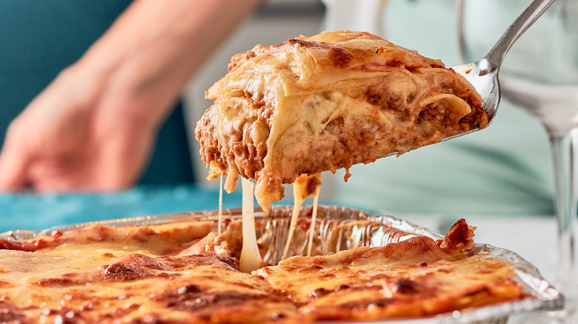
Prompt: If I drew a straight line from the surface at x=313, y=55 to the stretchy cheese string seen at x=249, y=231, how long would it be? Roughly is fine. Spell it out.
Response: three inches

Prompt: From where the camera sits, does the surface at x=296, y=69 lie nearer than the stretchy cheese string seen at x=249, y=231? Yes or no?
Response: yes

Prompt: what depth is the surface at x=319, y=66 at
Roughly is fine. Spell it out.
Response: twelve inches

Prompt: In terms of distance from the camera, does the surface at x=519, y=61 exceed the surface at x=313, y=55? Yes or no?
Response: yes

Prompt: Can you measure the surface at x=519, y=61 to the surface at x=296, y=69? Roughly is fine. Spell it out.
Response: four inches

